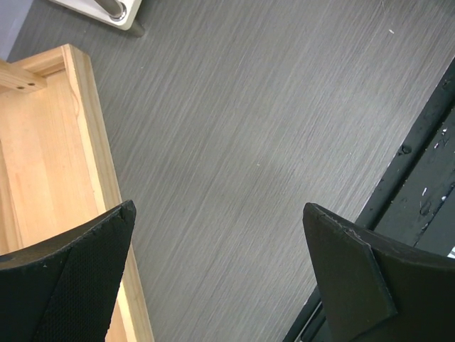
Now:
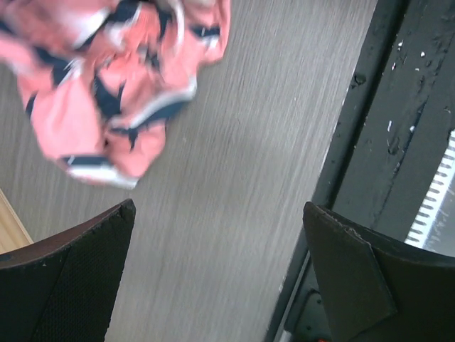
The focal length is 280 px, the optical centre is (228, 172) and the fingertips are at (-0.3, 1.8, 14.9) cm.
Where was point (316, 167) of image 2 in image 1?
[356, 210]
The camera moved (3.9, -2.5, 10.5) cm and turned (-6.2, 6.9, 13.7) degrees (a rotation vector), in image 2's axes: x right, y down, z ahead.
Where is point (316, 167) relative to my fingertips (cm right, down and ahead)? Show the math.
Match in image 1: (356, 210)
Lens distortion: small
Without the rotation = (356, 210) rotated by (6.2, -6.9, -13.7) degrees = (319, 153)
Disparity in y = 153 - 167 = -14 px
Pixels from centre = 153 - 172 = -19 px
Depth = (focal length * move down - pixels from centre * move ahead) / disparity = (280 * (-2.5) - (-19) * 10.5) / (-14) = (-700 - (-199.5)) / (-14) = -500.5 / (-14) = 35.8 cm
Right of the camera = (x - centre x) * depth / focal length = (316 - 228) * 35.8 / 280 = 11.3 cm
Down from the camera = (y - centre y) * depth / focal length = (167 - 172) * 35.8 / 280 = -0.6 cm
From the fingertips = (right, down, depth) - fingertips = (11.3, -0.6, 35.8) - (-0.3, 1.8, 14.9) = (11.6, -2.4, 20.9) cm
Between the fingers? no
